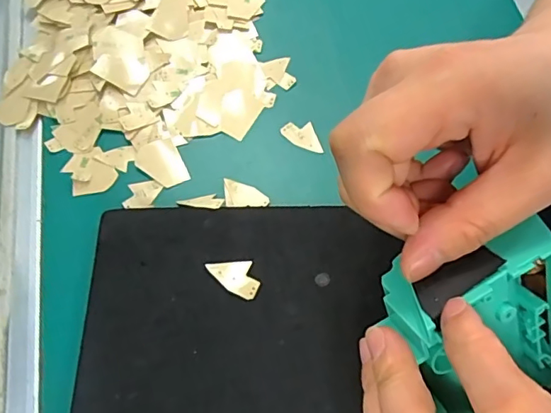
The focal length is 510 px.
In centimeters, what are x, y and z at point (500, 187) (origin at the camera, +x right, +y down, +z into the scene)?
(7.1, -0.6, 16.1)

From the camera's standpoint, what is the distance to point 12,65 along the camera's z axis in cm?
31.2

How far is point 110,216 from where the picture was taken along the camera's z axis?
260 millimetres

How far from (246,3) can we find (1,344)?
243 millimetres

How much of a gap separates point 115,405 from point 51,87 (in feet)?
0.599

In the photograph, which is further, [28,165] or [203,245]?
[28,165]

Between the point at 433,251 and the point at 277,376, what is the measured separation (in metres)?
0.100

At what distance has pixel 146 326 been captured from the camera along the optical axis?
0.775ft

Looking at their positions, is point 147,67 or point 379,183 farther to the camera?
point 147,67

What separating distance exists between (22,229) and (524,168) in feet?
0.779

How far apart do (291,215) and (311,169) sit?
3.3cm

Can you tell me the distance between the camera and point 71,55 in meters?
0.303

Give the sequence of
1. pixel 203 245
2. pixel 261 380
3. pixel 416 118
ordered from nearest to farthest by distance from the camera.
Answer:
pixel 416 118 → pixel 261 380 → pixel 203 245

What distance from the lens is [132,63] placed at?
303 mm

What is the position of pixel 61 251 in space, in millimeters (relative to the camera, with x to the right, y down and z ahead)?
(-109, 23, 261)

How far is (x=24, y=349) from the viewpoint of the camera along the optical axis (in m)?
0.241

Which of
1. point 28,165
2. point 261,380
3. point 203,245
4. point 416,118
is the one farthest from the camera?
point 28,165

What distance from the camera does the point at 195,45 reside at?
1.035ft

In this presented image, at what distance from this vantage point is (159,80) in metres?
0.302

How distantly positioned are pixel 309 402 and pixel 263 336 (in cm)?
3.5

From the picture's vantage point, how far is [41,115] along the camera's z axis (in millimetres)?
295

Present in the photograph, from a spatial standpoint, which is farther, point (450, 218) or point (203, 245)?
point (203, 245)

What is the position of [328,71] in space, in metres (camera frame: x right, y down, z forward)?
(0.032, -0.082, 0.311)
